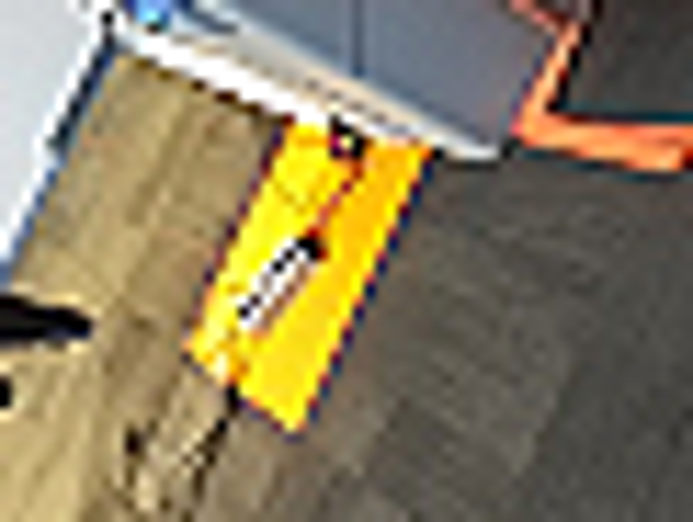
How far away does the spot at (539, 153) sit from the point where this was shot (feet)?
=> 5.4
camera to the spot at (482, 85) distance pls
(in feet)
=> 5.5
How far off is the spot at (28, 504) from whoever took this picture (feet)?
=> 9.5
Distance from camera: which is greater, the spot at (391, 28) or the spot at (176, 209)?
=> spot at (176, 209)
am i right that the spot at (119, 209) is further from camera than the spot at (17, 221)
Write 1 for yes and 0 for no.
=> 1
